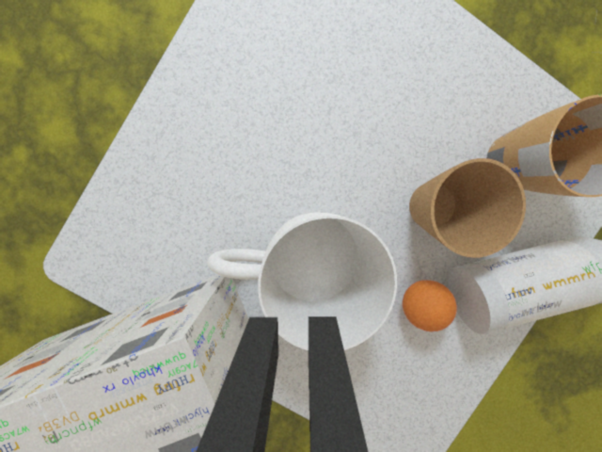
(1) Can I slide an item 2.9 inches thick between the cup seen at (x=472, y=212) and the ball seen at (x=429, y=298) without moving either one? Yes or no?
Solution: No
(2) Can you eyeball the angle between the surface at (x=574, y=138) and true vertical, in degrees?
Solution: 8
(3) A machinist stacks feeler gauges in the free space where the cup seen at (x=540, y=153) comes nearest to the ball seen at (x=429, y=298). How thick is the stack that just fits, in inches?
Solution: 3.9
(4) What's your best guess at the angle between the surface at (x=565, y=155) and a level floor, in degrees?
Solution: 81
